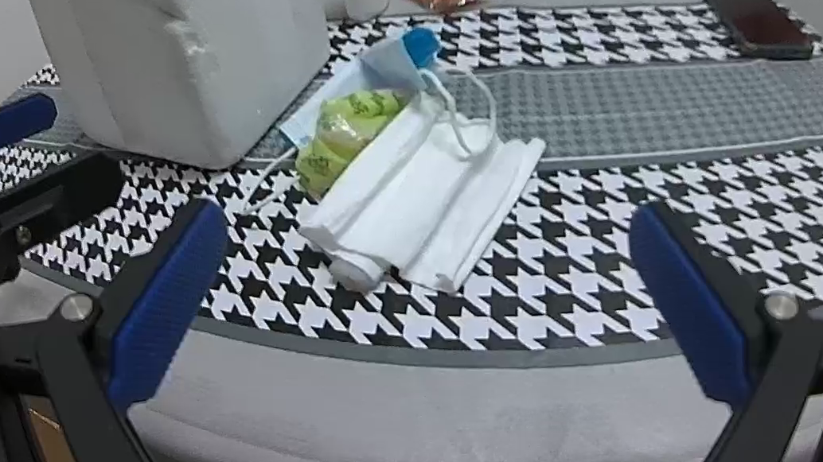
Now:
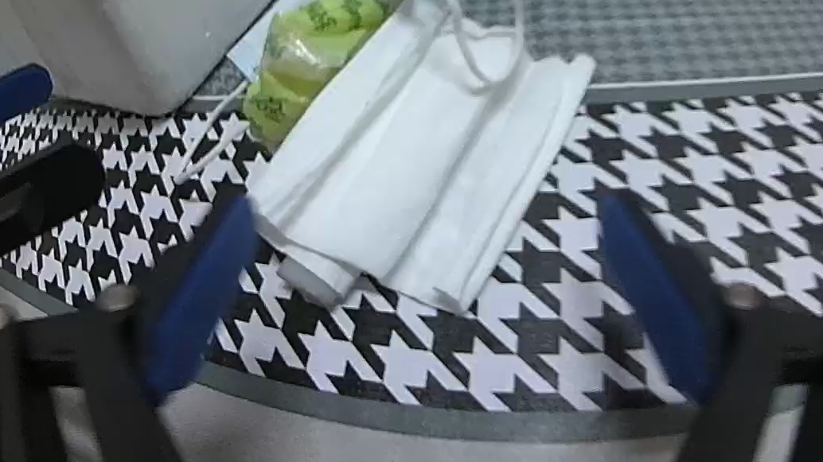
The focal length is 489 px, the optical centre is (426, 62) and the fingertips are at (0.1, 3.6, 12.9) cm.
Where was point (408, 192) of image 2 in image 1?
[419, 218]
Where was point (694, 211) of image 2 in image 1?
[608, 235]
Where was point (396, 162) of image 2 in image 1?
[411, 200]
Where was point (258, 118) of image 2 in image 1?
[308, 173]
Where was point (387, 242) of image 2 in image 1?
[406, 248]
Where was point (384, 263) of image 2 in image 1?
[404, 261]
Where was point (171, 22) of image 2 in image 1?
[235, 99]
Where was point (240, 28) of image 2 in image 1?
[281, 109]
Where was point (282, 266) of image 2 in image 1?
[331, 266]
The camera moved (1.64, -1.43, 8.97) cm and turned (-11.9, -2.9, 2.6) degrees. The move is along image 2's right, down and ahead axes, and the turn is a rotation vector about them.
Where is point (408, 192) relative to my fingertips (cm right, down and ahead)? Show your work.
In image 1: (419, 218)
Lens distortion: small
Corrected for the turn = (419, 218) rotated by (11.9, 2.9, -2.6) degrees = (448, 111)
Shift in y = 111 − 192 = -81 px
Pixels from centre = 111 − 62 = 49 px
Depth = (focal length × move down − pixels from centre × move ahead) / shift = (489 × (-1.43) − 49 × 8.97) / (-81) = (-699.27 − 439.53) / (-81) = -1138.8 / (-81) = 14.1 cm
Right of the camera = (x − centre x) × depth / focal length = (408 − 426) × 14.1 / 489 = -0.5 cm
Down from the camera = (y − centre y) × depth / focal length = (192 − 62) × 14.1 / 489 = 3.7 cm
Offset = (right, down, depth) − fingertips = (-0.5, 3.7, 14.1) − (0.1, 3.6, 12.9) = (-0.6, 0.1, 1.2) cm
Between the fingers? maybe
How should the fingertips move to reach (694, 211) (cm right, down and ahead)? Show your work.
In image 1: (608, 235)
Lens distortion: significant, but it mostly cancels in the depth
Corrected for the turn = (608, 235) rotated by (11.9, 2.9, -2.6) degrees = (632, 121)
Shift in y = 121 − 211 = -90 px
Pixels from centre = 121 − 62 = 59 px
Depth = (focal length × move down − pixels from centre × move ahead) / shift = (489 × (-1.43) − 59 × 8.97) / (-90) = (-699.27 − 529.23) / (-90) = -1228.5 / (-90) = 13.7 cm
Right of the camera ≈ 8.7 cm
Down from the camera ≈ 4.8 cm
Offset = (right, down, depth) − fingertips = (8.7, 4.8, 13.7) − (0.1, 3.6, 12.9) = (8.6, 1.2, 0.8) cm
Between the fingers? no
